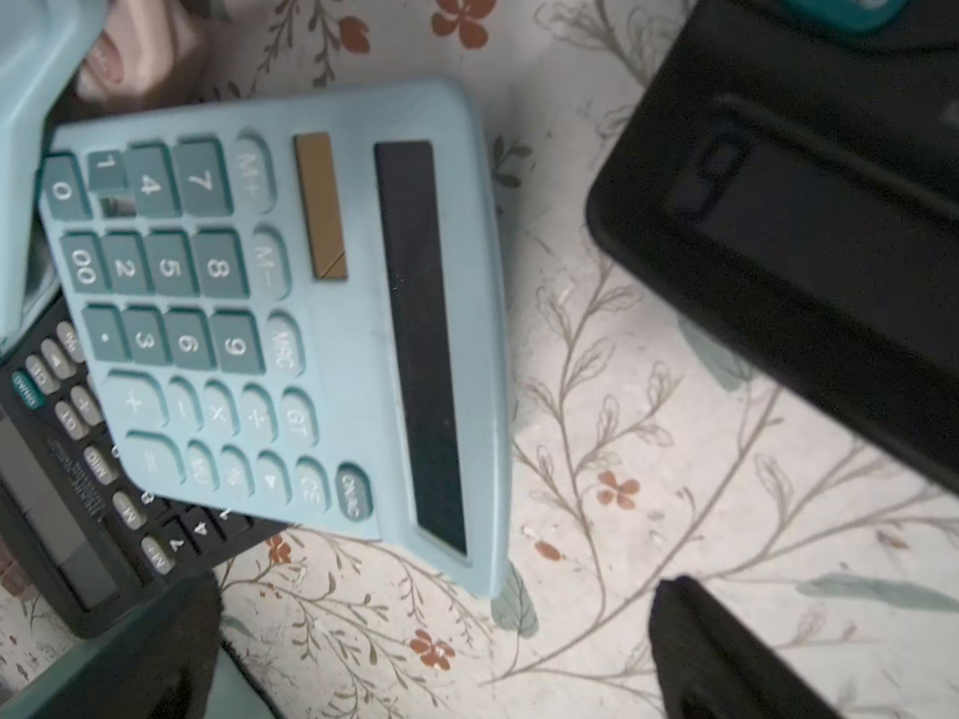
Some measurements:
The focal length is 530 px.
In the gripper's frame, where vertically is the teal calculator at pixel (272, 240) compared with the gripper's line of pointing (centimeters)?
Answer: 4.1 cm up in the tool frame.
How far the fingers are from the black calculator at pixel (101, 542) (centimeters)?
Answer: approx 21.6 cm
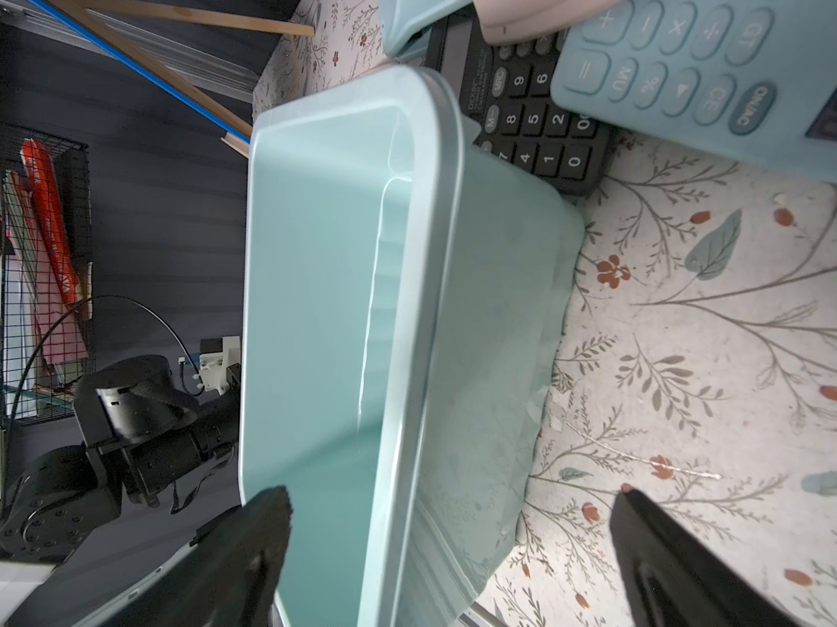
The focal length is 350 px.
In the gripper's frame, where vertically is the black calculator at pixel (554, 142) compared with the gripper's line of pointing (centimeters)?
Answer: 7.6 cm up in the tool frame.
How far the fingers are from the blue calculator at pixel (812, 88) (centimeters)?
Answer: approx 18.4 cm
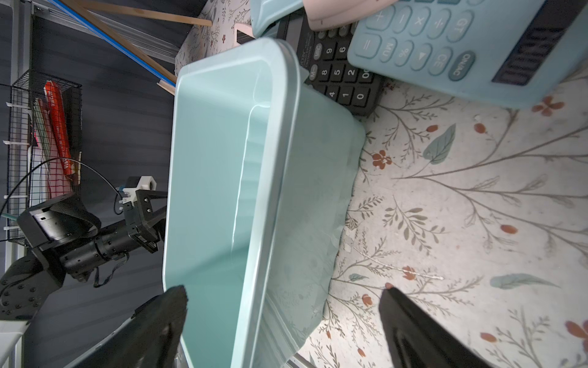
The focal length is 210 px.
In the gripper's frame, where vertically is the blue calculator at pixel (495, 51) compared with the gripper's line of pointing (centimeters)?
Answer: 9.8 cm up in the tool frame.
